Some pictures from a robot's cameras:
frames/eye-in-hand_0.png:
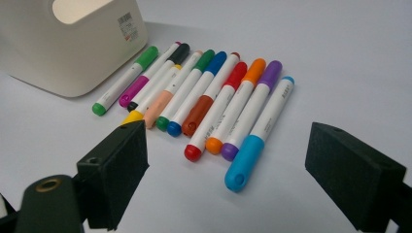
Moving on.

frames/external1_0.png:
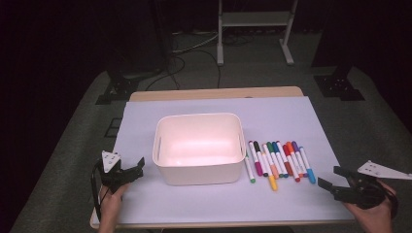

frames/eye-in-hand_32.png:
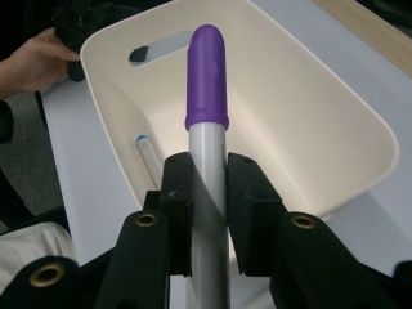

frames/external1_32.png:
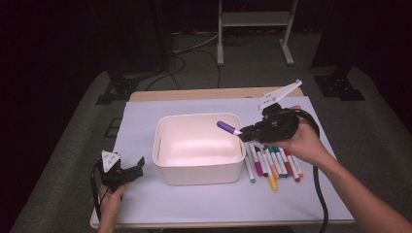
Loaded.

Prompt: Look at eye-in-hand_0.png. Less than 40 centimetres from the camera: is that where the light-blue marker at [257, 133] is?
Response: Yes

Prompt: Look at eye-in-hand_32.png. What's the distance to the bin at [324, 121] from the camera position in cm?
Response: The bin at [324, 121] sits about 27.2 centimetres away.

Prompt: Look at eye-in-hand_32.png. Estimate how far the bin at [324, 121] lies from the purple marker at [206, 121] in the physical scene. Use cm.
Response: Estimated: 20.0 centimetres.

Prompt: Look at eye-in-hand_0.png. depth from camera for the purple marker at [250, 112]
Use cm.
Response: About 20.1 centimetres.

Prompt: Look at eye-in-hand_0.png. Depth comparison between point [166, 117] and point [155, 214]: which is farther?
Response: Point [166, 117], it's more distant.

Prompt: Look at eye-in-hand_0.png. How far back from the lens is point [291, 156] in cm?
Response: 17.6 centimetres from the camera.

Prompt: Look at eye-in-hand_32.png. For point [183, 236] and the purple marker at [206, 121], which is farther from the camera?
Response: The purple marker at [206, 121] is the more distant one.

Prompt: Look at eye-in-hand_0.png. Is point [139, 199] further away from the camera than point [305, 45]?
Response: No

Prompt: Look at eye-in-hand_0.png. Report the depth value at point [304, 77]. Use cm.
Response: Looks like 23.7 centimetres.

